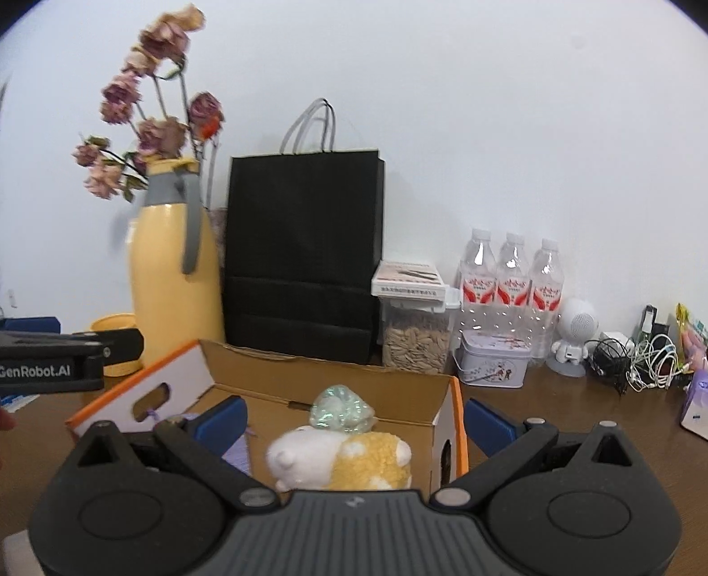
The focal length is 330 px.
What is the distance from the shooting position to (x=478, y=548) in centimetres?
3.8

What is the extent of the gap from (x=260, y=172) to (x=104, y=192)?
0.274 m

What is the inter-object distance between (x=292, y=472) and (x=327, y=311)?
11.68 inches

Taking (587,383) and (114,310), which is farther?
(114,310)

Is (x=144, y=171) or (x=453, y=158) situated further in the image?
(x=453, y=158)

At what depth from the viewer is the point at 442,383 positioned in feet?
1.130

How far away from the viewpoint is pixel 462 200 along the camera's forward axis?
1.788ft

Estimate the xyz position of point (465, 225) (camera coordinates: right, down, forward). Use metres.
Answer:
(0.192, -0.111, 0.553)

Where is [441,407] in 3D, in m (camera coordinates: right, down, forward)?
(0.099, 0.133, 0.349)

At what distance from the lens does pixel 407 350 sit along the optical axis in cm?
48.0

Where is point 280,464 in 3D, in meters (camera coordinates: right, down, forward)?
(-0.059, 0.139, 0.235)

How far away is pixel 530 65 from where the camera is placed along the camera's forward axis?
45.7 cm

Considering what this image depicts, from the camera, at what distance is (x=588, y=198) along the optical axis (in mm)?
491

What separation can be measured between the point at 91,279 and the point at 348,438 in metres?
0.925

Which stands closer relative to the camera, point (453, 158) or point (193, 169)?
point (193, 169)

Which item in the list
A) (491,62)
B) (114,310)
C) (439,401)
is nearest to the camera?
(439,401)

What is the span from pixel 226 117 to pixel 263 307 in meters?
0.406

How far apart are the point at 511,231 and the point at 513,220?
0.78 inches

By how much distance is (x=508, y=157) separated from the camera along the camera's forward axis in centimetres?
51.1

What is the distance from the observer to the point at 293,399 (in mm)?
394

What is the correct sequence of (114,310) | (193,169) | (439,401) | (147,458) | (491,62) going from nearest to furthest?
(147,458)
(439,401)
(193,169)
(491,62)
(114,310)

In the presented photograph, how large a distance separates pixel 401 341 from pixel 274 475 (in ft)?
0.939

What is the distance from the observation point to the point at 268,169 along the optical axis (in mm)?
494
